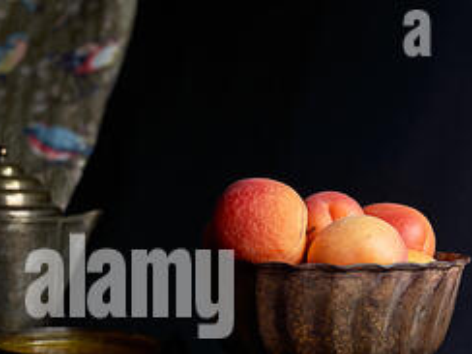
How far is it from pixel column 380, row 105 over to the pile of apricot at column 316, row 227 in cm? 35.3
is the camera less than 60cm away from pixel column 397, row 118 Nope
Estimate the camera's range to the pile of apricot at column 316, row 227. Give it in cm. 81.6
